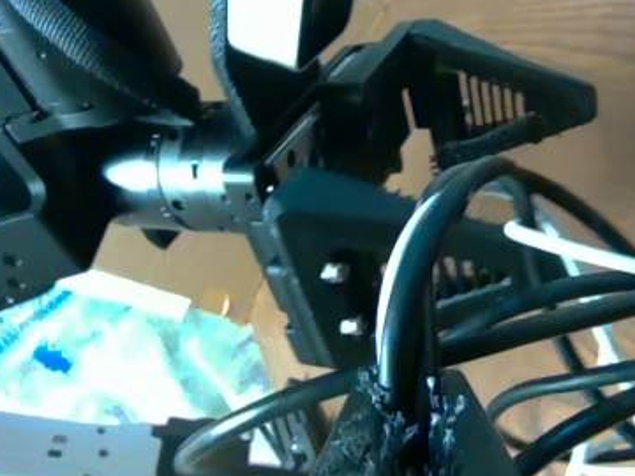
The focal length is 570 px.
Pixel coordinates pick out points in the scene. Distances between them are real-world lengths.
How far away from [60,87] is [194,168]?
0.053 m

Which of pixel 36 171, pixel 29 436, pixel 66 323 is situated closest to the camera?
pixel 36 171

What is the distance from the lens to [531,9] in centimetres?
49.9

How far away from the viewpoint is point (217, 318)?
1.043 metres

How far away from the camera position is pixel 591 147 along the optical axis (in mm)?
361

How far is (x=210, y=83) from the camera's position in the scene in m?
0.926

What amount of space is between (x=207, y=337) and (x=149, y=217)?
829mm

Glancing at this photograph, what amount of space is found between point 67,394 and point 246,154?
96.4 cm

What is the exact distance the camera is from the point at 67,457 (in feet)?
1.364

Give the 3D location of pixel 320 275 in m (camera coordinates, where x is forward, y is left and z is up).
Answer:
(0.160, -0.001, -0.010)

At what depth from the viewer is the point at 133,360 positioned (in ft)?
3.375

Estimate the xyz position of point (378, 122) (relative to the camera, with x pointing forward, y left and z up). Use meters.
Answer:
(0.213, -0.023, 0.043)

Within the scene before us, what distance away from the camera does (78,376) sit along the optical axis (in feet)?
3.333

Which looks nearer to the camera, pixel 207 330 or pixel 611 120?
pixel 611 120

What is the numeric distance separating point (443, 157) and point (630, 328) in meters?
0.144

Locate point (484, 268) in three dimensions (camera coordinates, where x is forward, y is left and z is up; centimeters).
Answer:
(15.2, -4.6, -0.8)

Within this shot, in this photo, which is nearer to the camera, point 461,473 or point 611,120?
point 461,473

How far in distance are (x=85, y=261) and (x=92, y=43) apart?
91 millimetres

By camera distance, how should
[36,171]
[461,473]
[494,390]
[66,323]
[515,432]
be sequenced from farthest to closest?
[66,323] > [494,390] > [515,432] > [36,171] > [461,473]

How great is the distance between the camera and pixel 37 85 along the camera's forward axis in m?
0.216

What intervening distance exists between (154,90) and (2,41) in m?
0.050

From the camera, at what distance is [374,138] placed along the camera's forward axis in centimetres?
21.4
